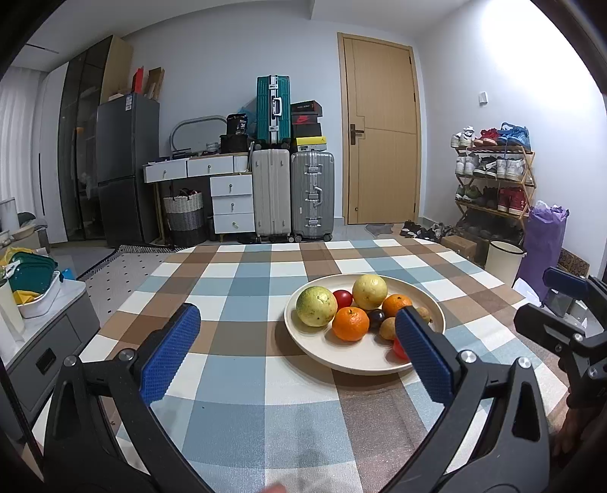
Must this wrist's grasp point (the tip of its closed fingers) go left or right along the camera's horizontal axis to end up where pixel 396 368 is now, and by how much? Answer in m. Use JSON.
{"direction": "right", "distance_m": 0.087}

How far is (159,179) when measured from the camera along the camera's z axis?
5.510 ft

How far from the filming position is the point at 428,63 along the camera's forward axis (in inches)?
70.11

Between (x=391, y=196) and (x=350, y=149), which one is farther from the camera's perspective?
(x=391, y=196)

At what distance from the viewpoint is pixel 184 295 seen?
1.114 ft

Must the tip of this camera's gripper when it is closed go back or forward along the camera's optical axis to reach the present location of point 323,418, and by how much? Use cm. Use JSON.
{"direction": "forward", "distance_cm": 1.9}

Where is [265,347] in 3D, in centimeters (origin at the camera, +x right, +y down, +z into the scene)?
(-3.5, 12.3, 24.0)

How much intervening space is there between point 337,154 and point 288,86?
2.870ft

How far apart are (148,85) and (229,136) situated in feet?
4.39

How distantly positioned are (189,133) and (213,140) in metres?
0.27

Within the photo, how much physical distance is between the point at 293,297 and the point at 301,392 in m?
0.13

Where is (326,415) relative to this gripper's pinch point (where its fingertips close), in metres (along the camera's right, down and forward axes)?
(0.025, 0.115, 0.022)

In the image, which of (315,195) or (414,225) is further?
(414,225)

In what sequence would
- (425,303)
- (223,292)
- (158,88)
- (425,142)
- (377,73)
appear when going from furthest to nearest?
(425,142)
(377,73)
(158,88)
(223,292)
(425,303)

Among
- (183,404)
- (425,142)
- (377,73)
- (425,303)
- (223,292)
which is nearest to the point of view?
(183,404)

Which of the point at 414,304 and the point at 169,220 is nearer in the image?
the point at 414,304

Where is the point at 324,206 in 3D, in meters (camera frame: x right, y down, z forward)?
(0.230, -0.248, 1.880)

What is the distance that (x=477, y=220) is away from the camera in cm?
141.9

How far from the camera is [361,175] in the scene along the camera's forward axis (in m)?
2.35

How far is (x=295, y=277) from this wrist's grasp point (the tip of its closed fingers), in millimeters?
281

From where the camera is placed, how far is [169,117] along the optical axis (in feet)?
6.42

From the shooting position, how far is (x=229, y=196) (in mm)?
1821

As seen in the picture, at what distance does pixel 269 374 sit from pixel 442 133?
262.4 centimetres

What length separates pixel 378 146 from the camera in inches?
88.85

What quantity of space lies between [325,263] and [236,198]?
4.971 feet

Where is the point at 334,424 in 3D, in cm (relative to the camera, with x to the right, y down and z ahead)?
(3.1, 15.3, 14.3)

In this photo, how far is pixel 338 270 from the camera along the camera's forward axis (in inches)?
16.99
